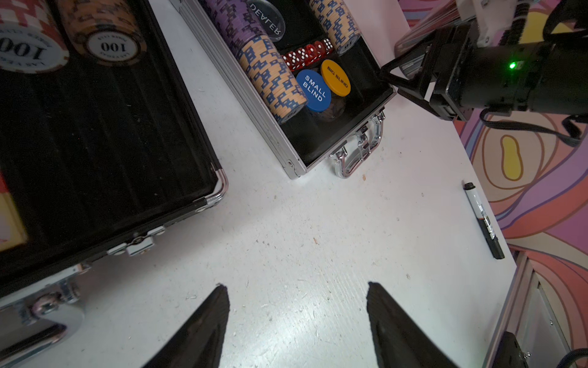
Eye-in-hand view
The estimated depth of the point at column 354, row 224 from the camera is 9.7 in.
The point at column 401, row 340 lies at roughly 2.5 in from the camera.
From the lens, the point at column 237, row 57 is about 7.3 in away.
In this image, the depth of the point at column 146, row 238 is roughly 4.7 in.
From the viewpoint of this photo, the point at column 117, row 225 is 4.5 in away.
